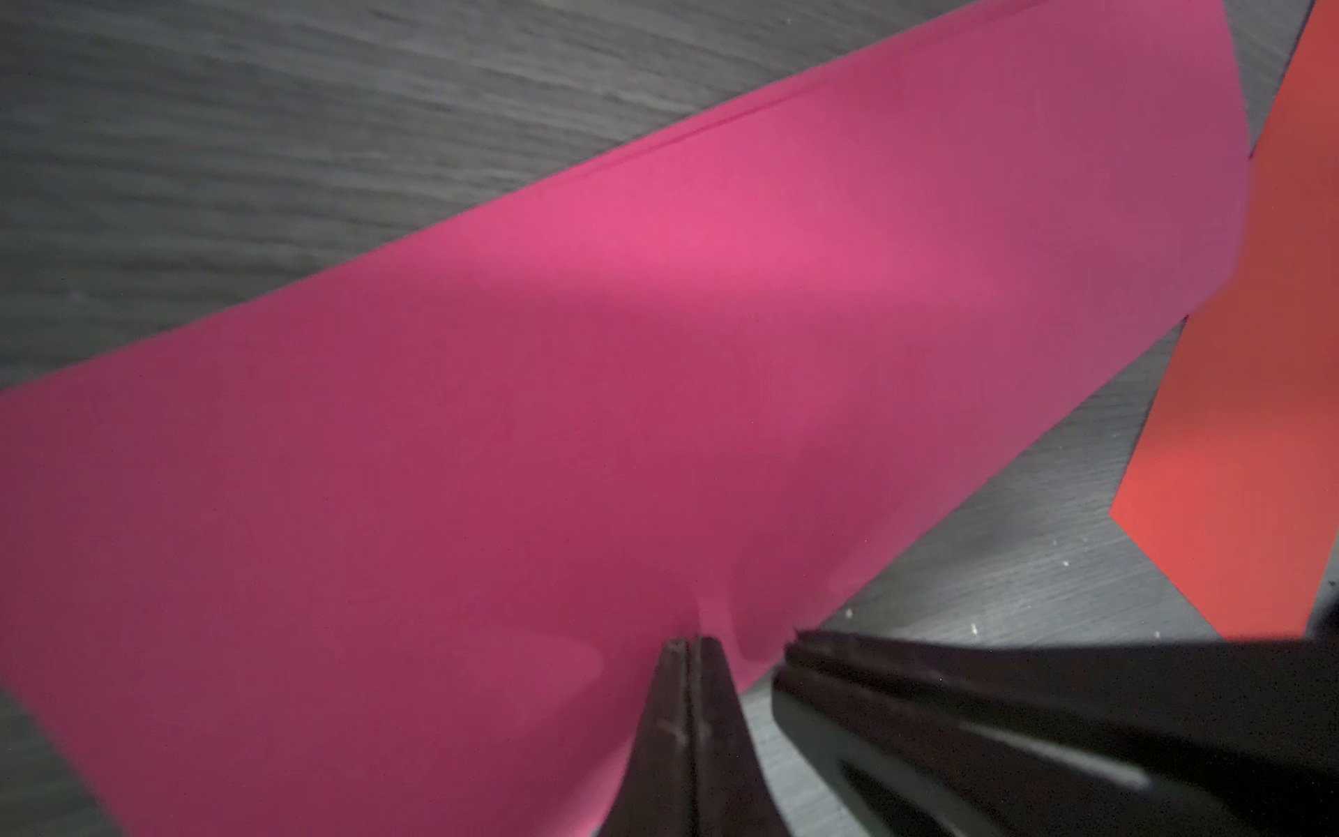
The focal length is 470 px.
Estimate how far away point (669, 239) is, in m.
0.09
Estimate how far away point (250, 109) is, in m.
0.06
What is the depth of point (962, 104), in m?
0.12
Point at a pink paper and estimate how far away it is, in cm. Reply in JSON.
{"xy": [374, 518], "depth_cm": 7.1}
